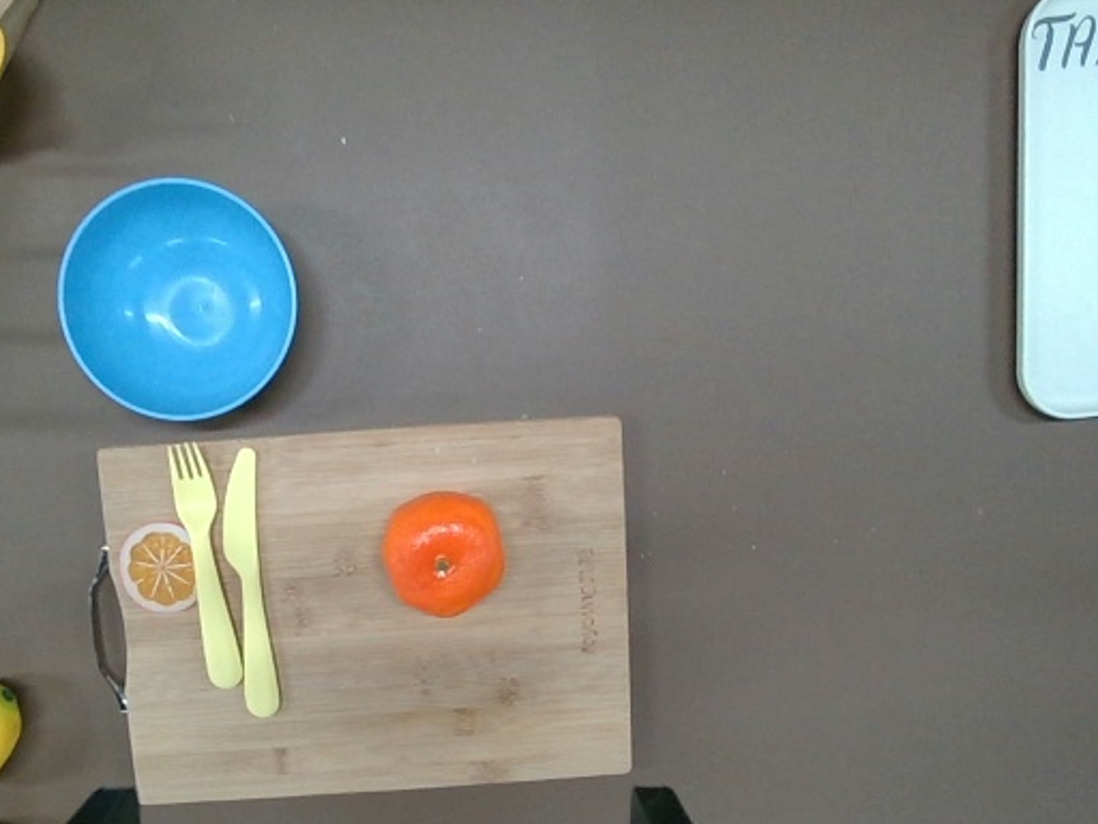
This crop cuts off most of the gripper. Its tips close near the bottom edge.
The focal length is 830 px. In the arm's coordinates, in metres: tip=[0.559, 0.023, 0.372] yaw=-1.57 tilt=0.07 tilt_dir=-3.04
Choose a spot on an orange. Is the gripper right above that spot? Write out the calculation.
Orange: pixel (440, 552)
Where the gripper would land: (418, 510)
Gap right in the image: about 0.012 m
Gap up in the image: about -0.021 m
Image right, in the arm's axes = (cos(yaw), sin(yaw)) = (cos(-1.57), sin(-1.57)) = (0.001, -1.000)
Image up, in the arm's axes = (-sin(yaw), cos(yaw)) = (1.000, 0.001)
Move = gap right * image right + gap up * image up = 0.012 * (0.001, -1.000) + (-0.021) * (1.000, 0.001) = (-0.021, -0.012) m
New position = tip + move = (0.559, 0.023) + (-0.021, -0.012) = (0.538, 0.011) m
Distance to move = sqrt((-0.021)^2 + (-0.012)^2) = 0.024 m
Lined up (within 0.02 m)? 0.024 >= 0.02, so no
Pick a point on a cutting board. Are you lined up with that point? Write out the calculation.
Cutting board: pixel (402, 698)
Where the gripper would land: (418, 510)
Gap right in the image: about -0.016 m
Gap up in the image: about -0.131 m
Image right, in the arm's axes = (cos(yaw), sin(yaw)) = (cos(-1.57), sin(-1.57)) = (0.001, -1.000)
Image up, in the arm's axes = (-sin(yaw), cos(yaw)) = (1.000, 0.001)
Move = gap right * image right + gap up * image up = -0.016 * (0.001, -1.000) + (-0.131) * (1.000, 0.001) = (-0.131, 0.016) m
New position = tip + move = (0.559, 0.023) + (-0.131, 0.016) = (0.428, 0.039) m
Distance to move = sqrt((-0.131)^2 + 0.016^2) = 0.132 m
Lined up (within 0.02 m)? 0.132 >= 0.02, so no
